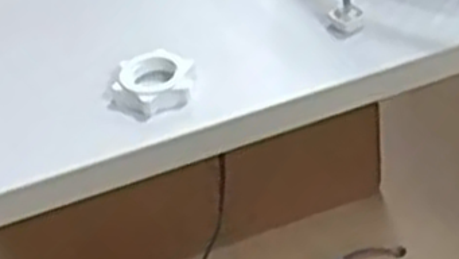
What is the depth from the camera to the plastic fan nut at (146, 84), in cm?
64.0
